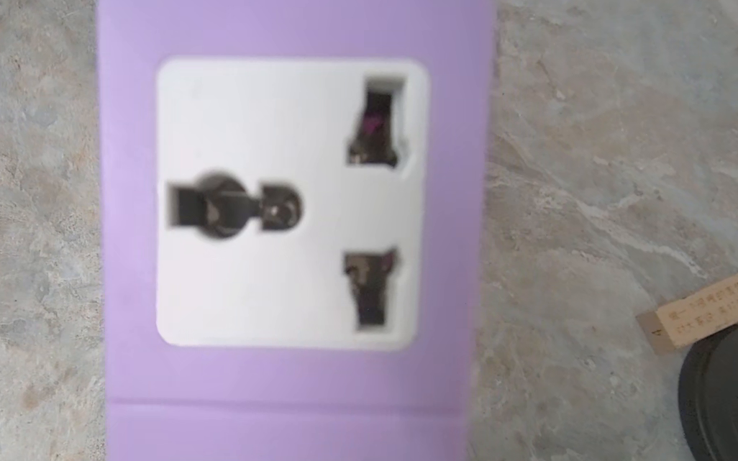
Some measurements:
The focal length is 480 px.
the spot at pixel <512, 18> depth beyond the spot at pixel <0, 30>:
12.4 cm
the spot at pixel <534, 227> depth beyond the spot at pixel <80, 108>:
5.2 cm
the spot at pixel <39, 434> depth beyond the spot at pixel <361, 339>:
16.5 cm
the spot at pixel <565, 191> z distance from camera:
37.7 cm
